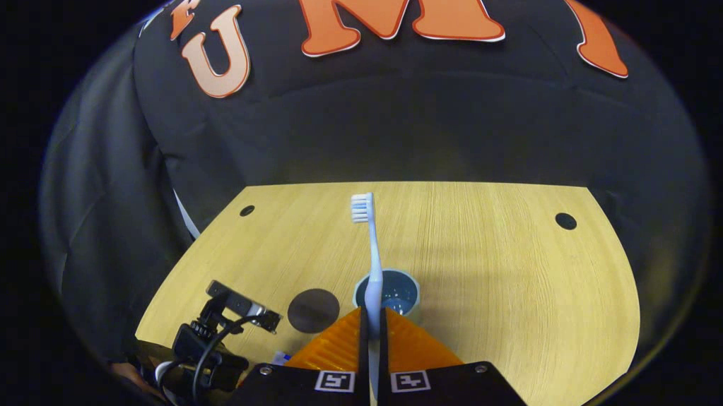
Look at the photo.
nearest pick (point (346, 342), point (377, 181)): Point (346, 342).
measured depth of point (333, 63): 0.336 metres.
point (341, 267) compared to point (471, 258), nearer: Point (471, 258).
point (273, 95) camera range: 0.422 metres.
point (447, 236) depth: 0.390 metres.
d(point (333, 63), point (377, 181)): 0.335 metres.
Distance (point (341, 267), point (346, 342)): 0.303 metres.
